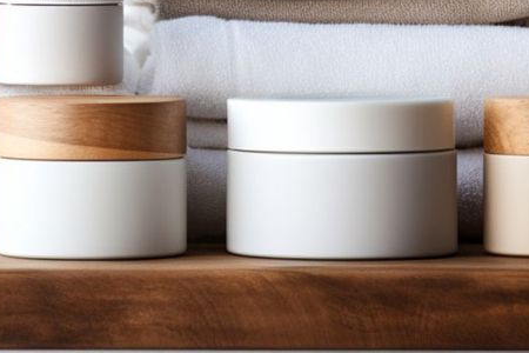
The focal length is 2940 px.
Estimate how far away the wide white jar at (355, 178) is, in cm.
155.1
